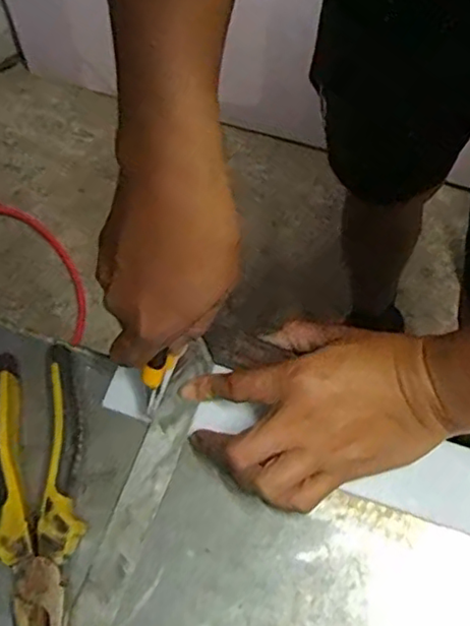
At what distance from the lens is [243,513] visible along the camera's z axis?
415 millimetres

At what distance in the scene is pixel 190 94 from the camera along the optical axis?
0.316m

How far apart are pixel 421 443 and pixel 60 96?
4.575ft

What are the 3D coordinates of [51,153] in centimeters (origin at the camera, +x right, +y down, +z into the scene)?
(-42.2, -36.9, 148.0)

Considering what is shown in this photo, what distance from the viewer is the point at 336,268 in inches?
52.11

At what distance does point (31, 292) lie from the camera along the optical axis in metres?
1.343

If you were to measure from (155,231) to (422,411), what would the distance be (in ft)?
0.628

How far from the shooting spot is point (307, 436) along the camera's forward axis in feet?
1.275

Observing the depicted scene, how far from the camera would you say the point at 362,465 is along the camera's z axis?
0.400m

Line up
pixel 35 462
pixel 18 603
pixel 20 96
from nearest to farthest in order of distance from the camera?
pixel 18 603 < pixel 35 462 < pixel 20 96

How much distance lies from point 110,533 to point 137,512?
2.0 centimetres

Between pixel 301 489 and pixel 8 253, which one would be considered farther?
pixel 8 253

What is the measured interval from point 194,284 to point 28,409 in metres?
0.175

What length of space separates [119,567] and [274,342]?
171mm

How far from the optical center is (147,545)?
16.24 inches

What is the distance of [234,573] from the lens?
40.3cm

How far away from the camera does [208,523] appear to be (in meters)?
0.414

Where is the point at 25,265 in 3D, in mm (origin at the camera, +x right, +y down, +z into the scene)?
(-436, -101, 1364)

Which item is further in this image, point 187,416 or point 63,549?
point 187,416

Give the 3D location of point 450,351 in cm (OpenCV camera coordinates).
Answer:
(12.4, 2.2, 36.5)

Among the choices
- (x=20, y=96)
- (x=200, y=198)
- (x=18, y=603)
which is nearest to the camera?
(x=200, y=198)

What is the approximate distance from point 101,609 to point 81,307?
0.973 metres

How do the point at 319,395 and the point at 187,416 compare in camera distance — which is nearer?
the point at 319,395
